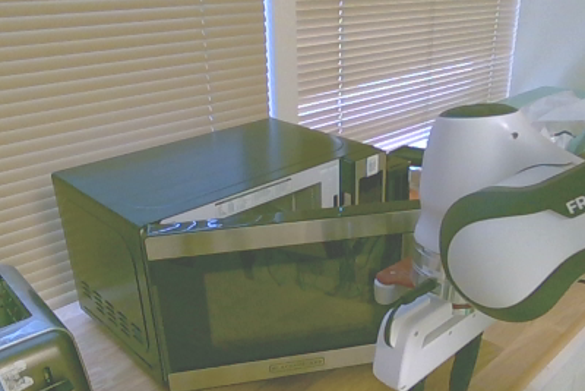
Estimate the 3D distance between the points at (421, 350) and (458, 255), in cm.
16.0
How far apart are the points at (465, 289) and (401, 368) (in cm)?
14.1
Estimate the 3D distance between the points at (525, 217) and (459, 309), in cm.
19.7
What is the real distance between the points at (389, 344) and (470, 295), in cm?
13.5
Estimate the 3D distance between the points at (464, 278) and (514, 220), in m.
0.057
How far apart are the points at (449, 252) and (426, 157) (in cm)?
12.9
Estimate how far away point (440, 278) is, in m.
0.536
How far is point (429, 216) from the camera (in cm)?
53.1
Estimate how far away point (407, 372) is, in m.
0.532
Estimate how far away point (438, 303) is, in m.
0.544
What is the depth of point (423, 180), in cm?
53.0
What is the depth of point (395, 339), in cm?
52.3
